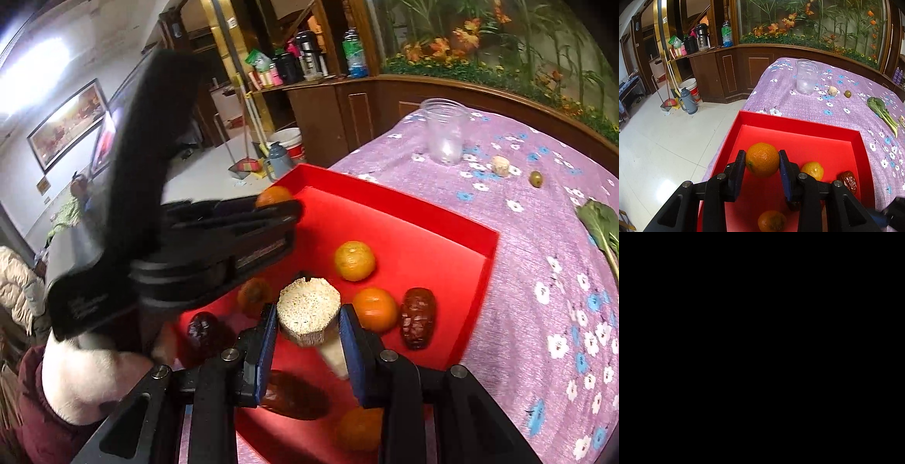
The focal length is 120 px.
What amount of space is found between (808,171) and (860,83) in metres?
0.557

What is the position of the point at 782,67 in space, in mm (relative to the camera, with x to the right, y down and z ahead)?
(84, -203, 458)

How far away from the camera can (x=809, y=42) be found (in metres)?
1.019

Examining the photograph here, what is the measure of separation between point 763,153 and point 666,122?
1888 millimetres

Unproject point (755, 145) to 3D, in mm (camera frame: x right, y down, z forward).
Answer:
(-6, 28, 112)

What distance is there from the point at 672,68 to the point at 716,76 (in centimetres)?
90.0

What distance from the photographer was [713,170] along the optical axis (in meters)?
0.122

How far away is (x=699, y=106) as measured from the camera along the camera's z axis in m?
1.563

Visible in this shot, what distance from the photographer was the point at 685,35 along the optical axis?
3.960 feet

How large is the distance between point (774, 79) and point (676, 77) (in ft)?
6.075

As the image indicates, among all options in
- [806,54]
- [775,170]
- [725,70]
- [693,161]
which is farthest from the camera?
[725,70]

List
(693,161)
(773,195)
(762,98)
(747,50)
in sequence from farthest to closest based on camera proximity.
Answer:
(747,50) → (693,161) → (762,98) → (773,195)

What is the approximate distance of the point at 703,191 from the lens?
62 millimetres

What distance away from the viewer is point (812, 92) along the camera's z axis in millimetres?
325

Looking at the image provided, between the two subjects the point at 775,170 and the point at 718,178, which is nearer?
the point at 718,178

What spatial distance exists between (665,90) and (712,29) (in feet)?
6.586

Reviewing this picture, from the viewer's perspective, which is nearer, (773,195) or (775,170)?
(775,170)

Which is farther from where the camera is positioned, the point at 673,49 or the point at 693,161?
the point at 673,49

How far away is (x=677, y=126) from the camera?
1277 mm

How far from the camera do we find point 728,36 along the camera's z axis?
1.052m

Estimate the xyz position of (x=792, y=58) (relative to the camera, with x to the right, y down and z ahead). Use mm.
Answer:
(159, -303, 560)

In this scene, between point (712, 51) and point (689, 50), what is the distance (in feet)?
1.198

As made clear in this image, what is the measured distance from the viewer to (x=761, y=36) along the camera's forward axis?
1.070 metres
